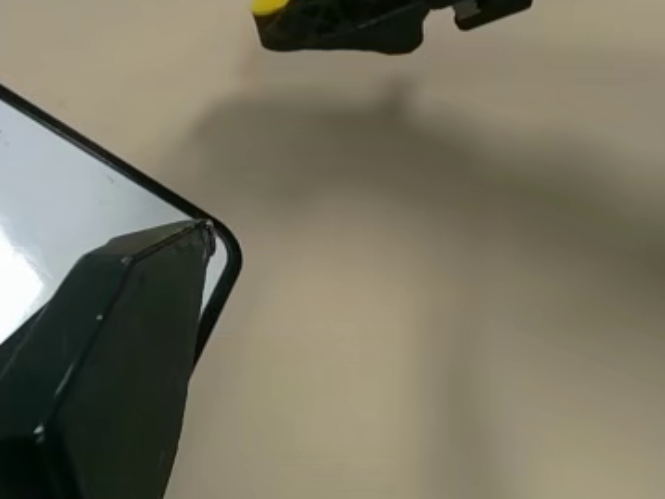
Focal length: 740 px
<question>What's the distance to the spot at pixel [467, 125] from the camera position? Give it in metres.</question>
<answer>0.294 m</answer>
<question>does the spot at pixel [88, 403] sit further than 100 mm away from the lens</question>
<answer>nope</answer>
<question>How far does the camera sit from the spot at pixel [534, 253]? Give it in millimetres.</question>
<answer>237 mm</answer>
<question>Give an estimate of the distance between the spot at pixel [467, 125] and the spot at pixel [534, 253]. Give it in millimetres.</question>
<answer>78 mm</answer>
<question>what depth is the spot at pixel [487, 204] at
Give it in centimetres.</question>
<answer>25.6 cm</answer>
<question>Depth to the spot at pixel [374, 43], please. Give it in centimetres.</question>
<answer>26.7 cm</answer>
